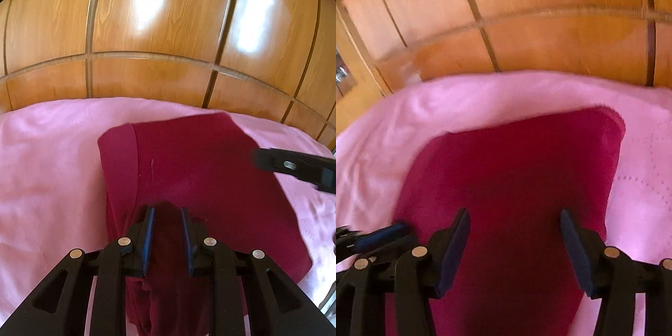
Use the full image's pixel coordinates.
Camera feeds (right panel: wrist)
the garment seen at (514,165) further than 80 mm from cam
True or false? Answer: True
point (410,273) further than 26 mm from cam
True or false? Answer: True
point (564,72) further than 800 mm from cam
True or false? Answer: False
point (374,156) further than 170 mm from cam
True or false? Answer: True
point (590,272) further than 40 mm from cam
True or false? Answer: True
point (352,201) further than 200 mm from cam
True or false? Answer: True
